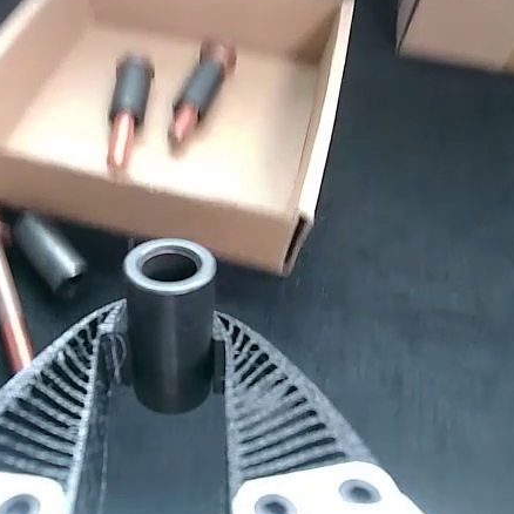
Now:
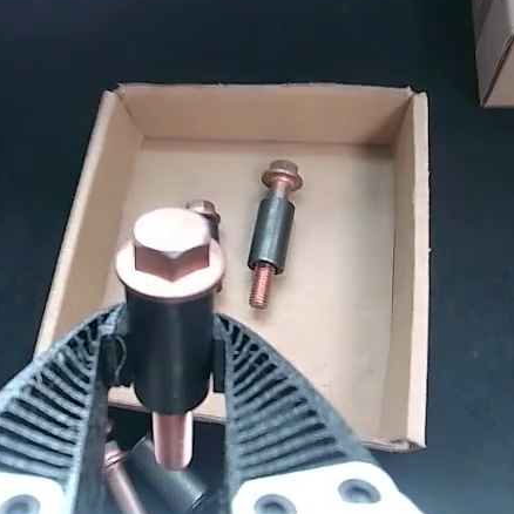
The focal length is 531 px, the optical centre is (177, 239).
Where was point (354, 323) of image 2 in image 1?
[261, 175]
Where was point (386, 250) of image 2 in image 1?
[299, 130]
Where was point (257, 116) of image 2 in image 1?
[206, 6]
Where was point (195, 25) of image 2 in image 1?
out of view
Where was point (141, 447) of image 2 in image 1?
[28, 227]
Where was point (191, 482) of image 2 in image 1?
[74, 261]
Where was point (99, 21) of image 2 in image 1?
out of view
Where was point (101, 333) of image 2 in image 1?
on the gripper
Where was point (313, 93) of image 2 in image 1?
out of view
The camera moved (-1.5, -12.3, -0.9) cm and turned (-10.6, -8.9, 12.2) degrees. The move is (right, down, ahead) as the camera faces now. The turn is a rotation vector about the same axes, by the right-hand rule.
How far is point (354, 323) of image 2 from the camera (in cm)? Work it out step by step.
In image 1: (261, 175)
Lens distortion: small
With the camera's turn undone = (261, 175) rotated by (10.6, 8.9, -12.2) degrees = (326, 41)
Shift in y = 41 − 323 = -282 px
Pixels from centre = 41 − 239 = -198 px
Depth = (focal length × move down − pixels from centre × move ahead) ÷ shift = (531 × (-12.3) − (-198) × (-0.9)) ÷ (-282) = (-6531.3 − 178.2) ÷ (-282) = -6709.5 ÷ (-282) = 23.8 cm
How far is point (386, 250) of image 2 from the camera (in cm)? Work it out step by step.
In image 1: (299, 130)
Lens distortion: small
With the camera's turn undone = (299, 130) rotated by (10.6, 8.9, -12.2) degrees = (360, -21)
Shift in y = -21 − 250 = -271 px
Pixels from centre = -21 − 239 = -260 px
Depth = (focal length × move down − pixels from centre × move ahead) ÷ shift = (531 × (-12.3) − (-260) × (-0.9)) ÷ (-271) = (-6531.3 − 234) ÷ (-271) = -6765.3 ÷ (-271) = 25.0 cm
